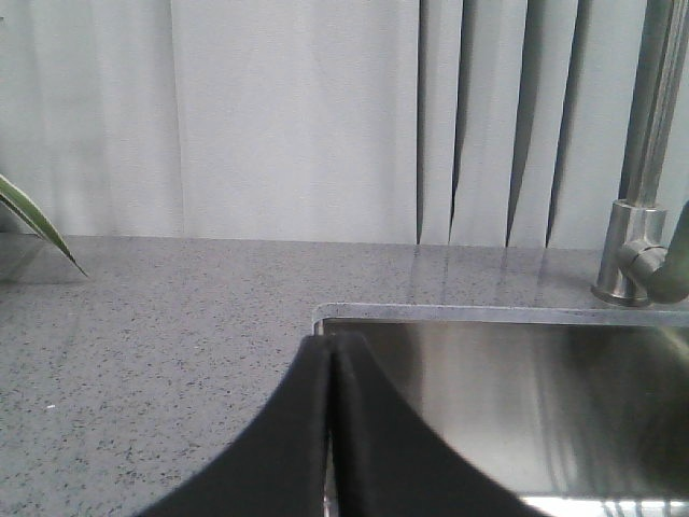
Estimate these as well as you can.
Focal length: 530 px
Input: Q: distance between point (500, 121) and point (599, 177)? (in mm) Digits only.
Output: 132
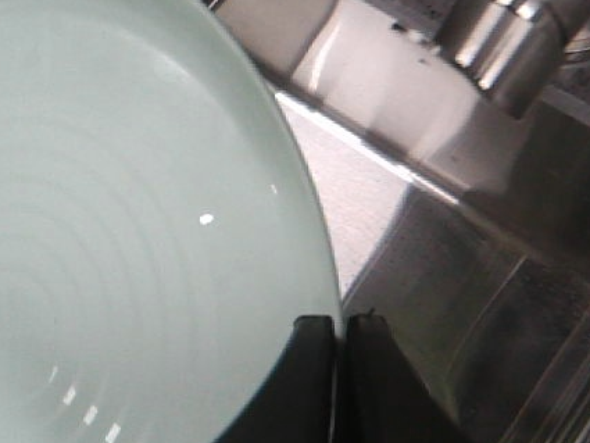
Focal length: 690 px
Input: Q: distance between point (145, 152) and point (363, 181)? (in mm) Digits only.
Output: 335
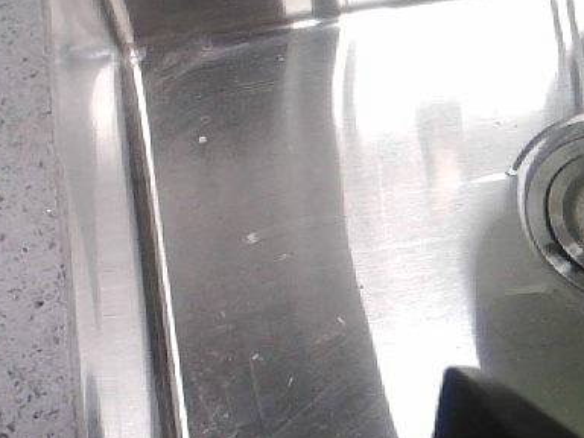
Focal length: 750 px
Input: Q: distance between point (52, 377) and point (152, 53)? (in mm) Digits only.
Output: 272
